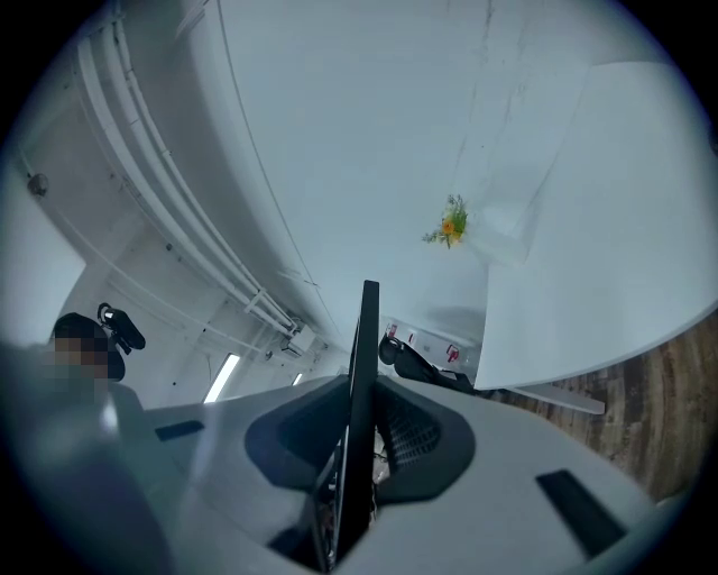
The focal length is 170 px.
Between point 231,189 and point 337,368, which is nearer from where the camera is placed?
point 231,189

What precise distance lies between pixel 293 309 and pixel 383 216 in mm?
3716

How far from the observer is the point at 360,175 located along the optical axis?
690 millimetres

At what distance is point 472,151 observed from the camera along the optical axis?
0.411 meters

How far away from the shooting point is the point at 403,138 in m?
0.486

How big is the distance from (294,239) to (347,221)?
0.661m

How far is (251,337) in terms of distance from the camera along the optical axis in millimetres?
2990

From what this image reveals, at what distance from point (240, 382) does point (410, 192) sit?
4302 millimetres

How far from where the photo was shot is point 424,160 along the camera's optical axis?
52.0 cm

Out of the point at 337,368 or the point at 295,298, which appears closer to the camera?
the point at 295,298

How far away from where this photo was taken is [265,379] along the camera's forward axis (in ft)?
11.898

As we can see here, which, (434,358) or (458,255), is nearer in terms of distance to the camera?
(458,255)

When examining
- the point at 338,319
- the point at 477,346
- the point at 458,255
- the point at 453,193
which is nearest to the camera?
the point at 453,193

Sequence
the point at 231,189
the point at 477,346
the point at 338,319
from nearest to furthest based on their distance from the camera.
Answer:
1. the point at 231,189
2. the point at 477,346
3. the point at 338,319

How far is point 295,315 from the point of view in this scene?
427.9cm

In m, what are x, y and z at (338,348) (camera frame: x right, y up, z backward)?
(-0.824, -2.089, -5.874)

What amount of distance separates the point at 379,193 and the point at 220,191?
1655 mm

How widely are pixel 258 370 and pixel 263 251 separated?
300.3 cm

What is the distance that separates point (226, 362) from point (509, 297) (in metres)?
2.884

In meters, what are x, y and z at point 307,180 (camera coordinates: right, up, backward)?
(-0.298, 0.624, -0.821)

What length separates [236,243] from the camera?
2.164 meters

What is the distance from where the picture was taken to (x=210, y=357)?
2153 millimetres

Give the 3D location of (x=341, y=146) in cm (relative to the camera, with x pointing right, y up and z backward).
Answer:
(-8.5, 63.5, -60.0)
